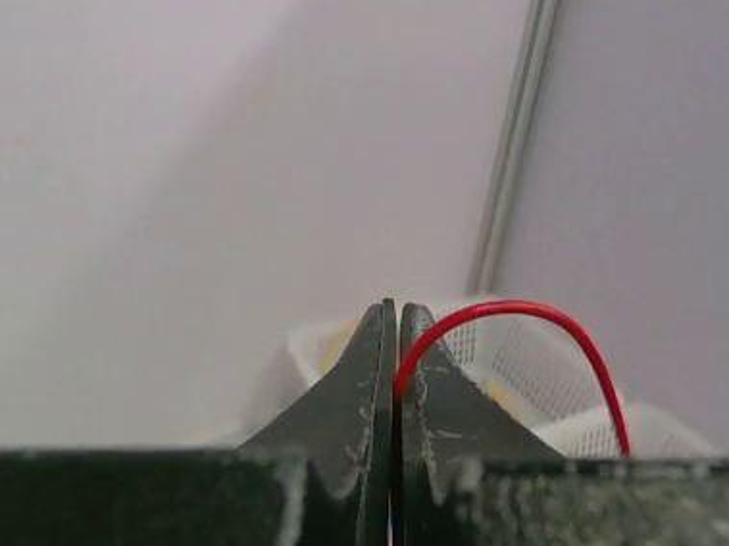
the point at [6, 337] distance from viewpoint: 27.0in.
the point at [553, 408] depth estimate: 38.3in.
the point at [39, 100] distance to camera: 23.7in.
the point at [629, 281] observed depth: 34.8in.
